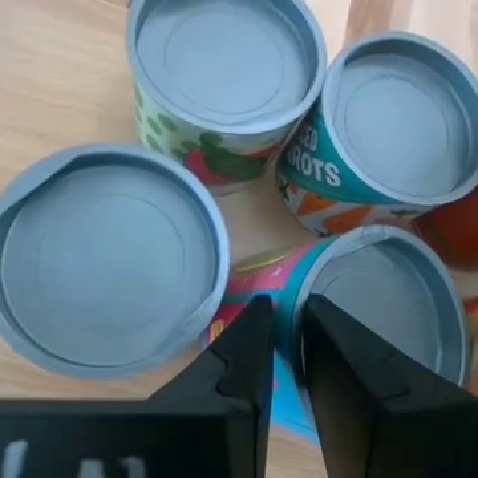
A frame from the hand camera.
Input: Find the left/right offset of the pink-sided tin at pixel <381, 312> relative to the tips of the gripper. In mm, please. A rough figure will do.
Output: 26 millimeters to the right
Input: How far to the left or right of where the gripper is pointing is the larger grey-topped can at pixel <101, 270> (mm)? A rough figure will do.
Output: 52 millimeters to the left
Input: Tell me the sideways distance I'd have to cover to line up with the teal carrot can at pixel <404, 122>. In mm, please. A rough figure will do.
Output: 41 millimeters to the right
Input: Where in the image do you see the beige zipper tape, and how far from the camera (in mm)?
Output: not in this picture
